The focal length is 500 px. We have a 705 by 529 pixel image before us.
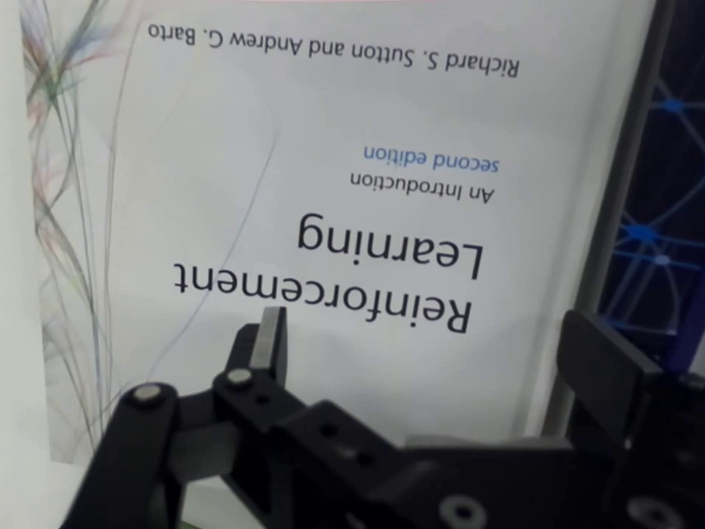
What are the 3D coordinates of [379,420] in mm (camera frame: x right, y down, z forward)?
(9, 56, 181)

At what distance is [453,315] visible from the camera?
6.65 inches

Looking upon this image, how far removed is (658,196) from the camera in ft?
0.477

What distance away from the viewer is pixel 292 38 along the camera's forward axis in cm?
14.7

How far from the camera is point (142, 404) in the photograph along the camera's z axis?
101 mm

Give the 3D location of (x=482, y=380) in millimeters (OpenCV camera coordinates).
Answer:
(44, 40, 175)

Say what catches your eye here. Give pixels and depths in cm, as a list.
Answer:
- white book (337, 111): 15.2 cm

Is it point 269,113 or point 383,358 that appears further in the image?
point 383,358

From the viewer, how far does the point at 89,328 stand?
0.582 feet

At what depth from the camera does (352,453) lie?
0.280 ft

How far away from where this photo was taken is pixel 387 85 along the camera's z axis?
0.150 metres

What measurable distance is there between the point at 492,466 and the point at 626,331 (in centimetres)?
9.1

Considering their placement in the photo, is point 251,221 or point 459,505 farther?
point 251,221

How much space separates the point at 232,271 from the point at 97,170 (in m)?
0.055

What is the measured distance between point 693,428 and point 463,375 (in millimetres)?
80

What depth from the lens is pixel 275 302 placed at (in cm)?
17.1

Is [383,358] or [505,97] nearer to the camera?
[505,97]
